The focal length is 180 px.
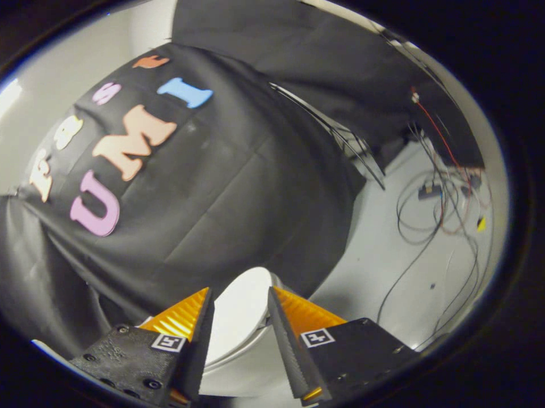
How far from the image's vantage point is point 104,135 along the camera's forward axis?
55.8 cm

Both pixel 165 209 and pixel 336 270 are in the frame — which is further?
pixel 336 270

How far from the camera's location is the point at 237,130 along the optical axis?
68.6 cm

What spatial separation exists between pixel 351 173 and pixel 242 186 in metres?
0.567

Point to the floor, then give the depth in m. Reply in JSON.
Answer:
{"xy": [374, 255], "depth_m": 0.639}

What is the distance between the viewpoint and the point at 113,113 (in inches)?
22.13

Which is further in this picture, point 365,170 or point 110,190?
point 365,170

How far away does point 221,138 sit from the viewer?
68.2 centimetres

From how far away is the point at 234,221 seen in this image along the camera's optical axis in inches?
27.19

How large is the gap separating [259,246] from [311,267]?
269 millimetres

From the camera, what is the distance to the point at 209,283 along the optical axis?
0.676 metres

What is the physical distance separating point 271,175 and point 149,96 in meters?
0.794

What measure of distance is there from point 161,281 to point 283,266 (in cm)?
55.0

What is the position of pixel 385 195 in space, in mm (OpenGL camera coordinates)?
(590, 54, -807)

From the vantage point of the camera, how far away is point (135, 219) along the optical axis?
2.026 feet

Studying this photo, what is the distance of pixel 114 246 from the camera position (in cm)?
58.4

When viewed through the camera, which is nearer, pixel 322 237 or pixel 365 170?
pixel 322 237

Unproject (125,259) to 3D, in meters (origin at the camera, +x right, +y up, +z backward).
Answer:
(-0.653, -0.293, -0.592)
